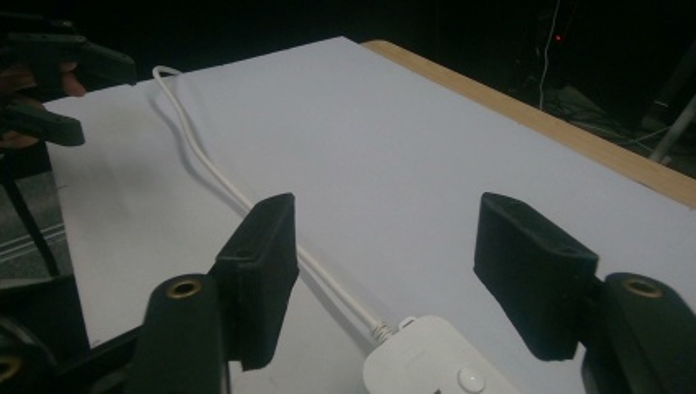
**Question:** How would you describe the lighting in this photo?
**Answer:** The lighting is dim, with a very dark background behind the paler tabletop.

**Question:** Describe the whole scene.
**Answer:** Two black gripper fingers reach over a pale tabletop, with a white plastic device with a round button partly in view between them at the bottom. A white cord runs from the device toward the far left edge of the table. Another dark gripper with a hand near it is at the upper left, and loose cords lie in the dark background at the upper right.

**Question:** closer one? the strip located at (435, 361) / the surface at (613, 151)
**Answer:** the strip located at (435, 361)

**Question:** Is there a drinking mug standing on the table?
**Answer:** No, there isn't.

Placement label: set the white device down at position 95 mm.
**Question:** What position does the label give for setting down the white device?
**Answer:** The label gives a position of 95 mm.

